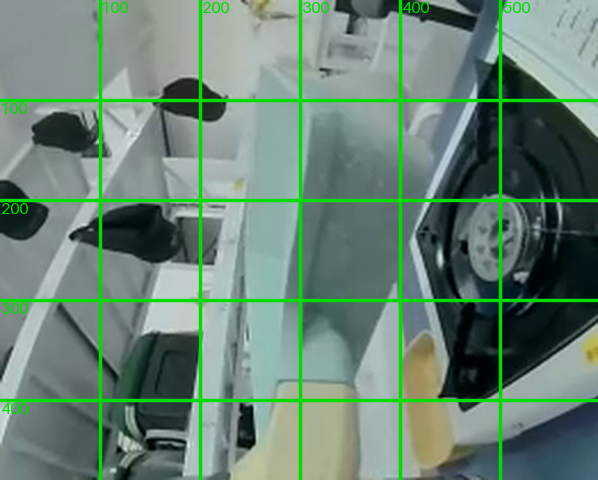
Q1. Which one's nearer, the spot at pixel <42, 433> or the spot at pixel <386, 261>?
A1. The spot at pixel <386, 261>

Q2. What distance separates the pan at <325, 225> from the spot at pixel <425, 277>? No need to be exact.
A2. 31 cm

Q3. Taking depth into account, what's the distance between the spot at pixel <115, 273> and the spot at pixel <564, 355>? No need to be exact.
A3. 123 cm

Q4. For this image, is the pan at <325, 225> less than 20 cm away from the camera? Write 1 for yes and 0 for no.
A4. 1

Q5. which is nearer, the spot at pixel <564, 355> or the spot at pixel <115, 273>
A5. The spot at pixel <564, 355>

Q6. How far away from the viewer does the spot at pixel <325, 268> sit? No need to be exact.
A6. 9 cm

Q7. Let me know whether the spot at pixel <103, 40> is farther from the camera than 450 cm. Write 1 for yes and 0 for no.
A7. 0

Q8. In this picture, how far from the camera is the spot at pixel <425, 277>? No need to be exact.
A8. 37 cm

